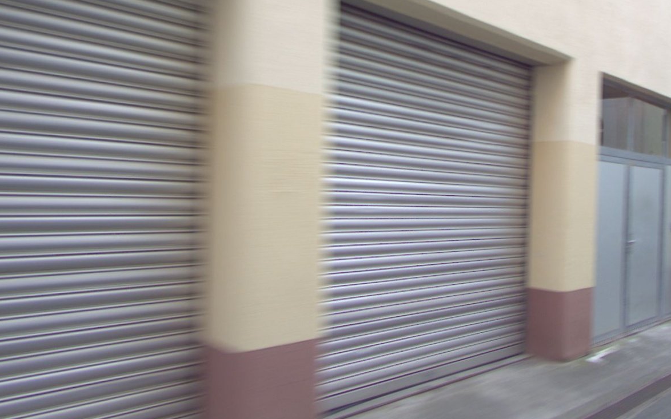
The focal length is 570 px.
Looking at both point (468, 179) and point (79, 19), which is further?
point (468, 179)

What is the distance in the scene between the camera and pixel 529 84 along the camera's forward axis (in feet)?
17.9

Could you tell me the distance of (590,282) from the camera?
18.0 feet

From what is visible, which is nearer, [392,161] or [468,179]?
[392,161]

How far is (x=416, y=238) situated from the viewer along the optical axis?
4517 mm

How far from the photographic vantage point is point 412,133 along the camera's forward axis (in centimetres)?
446

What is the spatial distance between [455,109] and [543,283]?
6.45 ft

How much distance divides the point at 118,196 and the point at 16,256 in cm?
54

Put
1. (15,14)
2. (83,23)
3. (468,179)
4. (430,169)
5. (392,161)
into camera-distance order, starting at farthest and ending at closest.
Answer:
(468,179) → (430,169) → (392,161) → (83,23) → (15,14)

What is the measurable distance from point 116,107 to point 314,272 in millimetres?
1578

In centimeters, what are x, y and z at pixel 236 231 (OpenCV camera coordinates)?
(-54, 12, 323)

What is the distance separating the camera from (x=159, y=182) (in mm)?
3304

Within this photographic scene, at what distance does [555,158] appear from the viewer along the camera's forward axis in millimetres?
5344

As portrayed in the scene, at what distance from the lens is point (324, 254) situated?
3.46m

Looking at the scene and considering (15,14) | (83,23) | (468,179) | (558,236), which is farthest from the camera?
(558,236)

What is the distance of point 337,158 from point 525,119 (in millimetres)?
2447

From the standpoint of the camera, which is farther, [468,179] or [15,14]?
[468,179]

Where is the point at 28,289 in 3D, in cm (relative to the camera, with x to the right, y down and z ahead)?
(-147, 37, 294)

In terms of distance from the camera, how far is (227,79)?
3270 mm

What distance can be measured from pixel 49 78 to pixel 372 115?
206 centimetres

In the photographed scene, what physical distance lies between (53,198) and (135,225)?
1.35 feet

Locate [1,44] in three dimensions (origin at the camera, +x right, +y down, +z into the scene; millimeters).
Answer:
(-1528, -737, 2818)

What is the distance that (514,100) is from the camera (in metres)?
5.44
